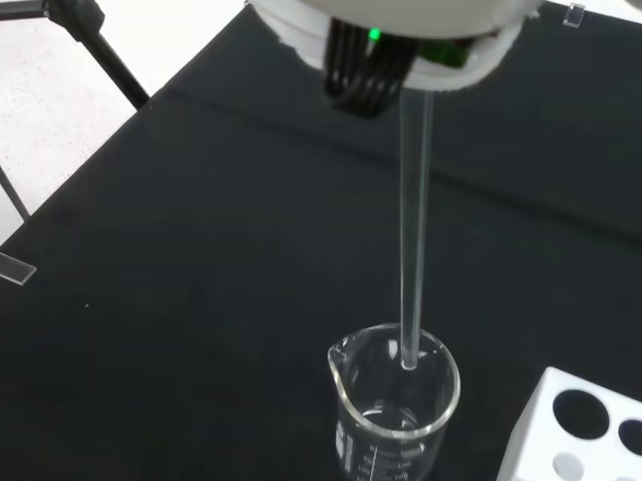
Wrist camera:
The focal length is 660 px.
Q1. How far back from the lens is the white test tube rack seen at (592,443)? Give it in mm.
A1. Around 352 millimeters.

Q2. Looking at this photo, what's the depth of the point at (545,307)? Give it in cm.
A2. The point at (545,307) sits about 51.5 centimeters away.

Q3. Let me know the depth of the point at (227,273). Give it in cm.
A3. Roughly 53.4 centimeters.

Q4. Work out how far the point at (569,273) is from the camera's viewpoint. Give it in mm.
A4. 536 millimeters or so.

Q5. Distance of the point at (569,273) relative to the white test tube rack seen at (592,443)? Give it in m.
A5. They're about 0.208 meters apart.

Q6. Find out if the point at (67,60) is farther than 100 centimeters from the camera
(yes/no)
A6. yes

